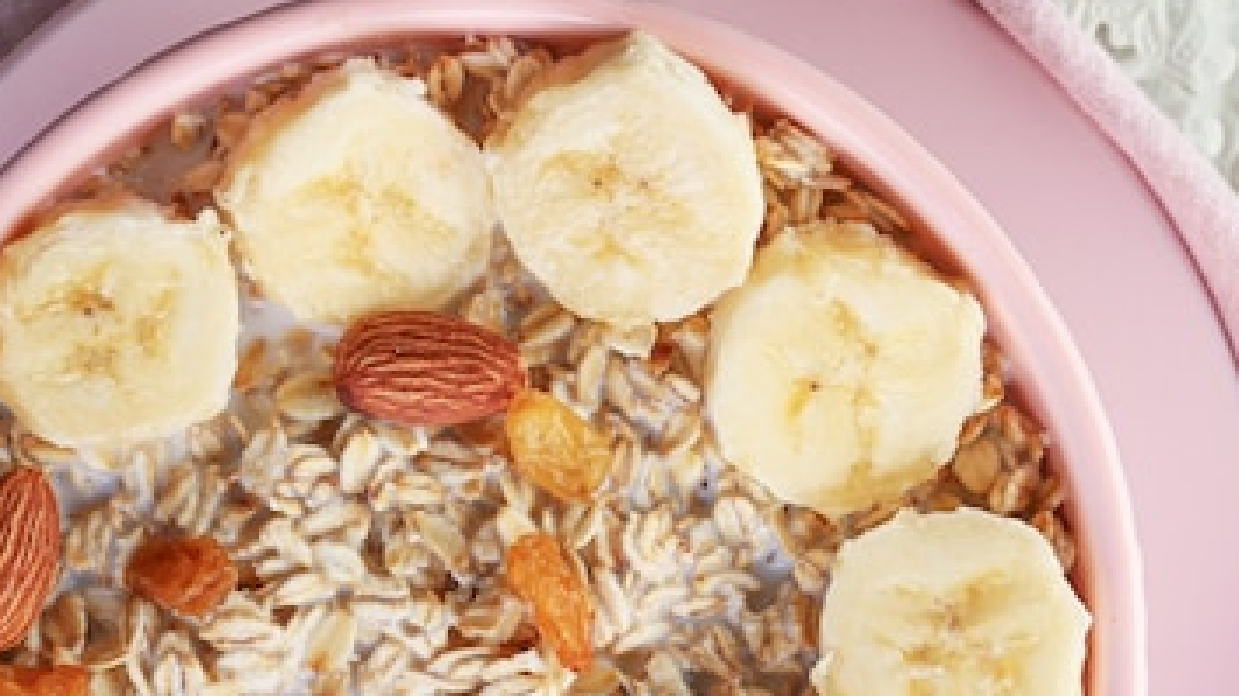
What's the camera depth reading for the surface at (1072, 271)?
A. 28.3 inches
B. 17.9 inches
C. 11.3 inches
B
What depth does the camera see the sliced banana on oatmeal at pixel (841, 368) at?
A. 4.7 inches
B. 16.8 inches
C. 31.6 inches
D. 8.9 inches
B
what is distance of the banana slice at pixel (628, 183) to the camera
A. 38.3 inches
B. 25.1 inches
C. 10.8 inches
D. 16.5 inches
D
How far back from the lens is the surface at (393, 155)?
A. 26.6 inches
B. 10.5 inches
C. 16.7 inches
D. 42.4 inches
C
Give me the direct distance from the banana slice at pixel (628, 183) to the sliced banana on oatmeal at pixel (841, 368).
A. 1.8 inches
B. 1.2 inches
B
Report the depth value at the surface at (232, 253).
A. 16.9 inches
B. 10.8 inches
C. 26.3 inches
A
